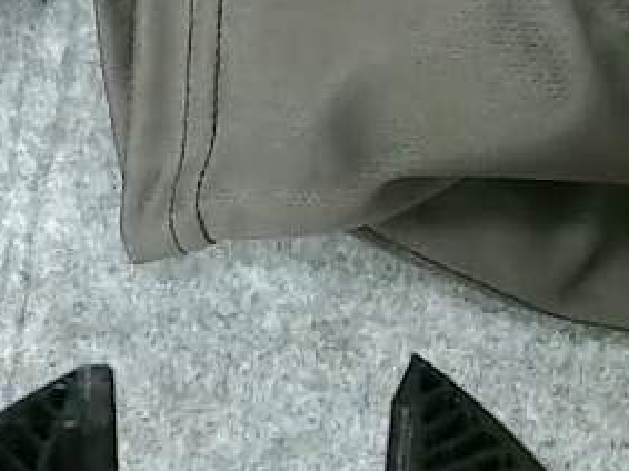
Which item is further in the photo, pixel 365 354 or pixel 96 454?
pixel 365 354

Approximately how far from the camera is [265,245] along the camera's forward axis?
23.1 cm

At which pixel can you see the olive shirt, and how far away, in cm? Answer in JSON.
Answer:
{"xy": [512, 43], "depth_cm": 20.8}

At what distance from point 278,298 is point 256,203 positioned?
0.095 ft

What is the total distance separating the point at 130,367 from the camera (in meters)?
0.232

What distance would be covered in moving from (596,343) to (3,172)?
5.41 inches

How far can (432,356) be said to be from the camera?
0.236 metres

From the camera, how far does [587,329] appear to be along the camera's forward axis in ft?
0.773

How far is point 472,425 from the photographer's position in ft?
0.413

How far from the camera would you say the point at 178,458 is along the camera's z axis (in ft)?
0.773

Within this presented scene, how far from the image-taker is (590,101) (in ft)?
0.685

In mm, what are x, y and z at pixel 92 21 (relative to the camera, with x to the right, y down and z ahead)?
(-49, -48, 221)

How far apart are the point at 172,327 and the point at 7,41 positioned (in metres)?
0.075

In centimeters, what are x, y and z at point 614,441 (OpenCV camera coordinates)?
(6.4, 4.5, 23.4)

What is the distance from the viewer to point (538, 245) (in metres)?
0.226

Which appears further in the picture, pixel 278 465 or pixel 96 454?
pixel 278 465

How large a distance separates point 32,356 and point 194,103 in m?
0.072
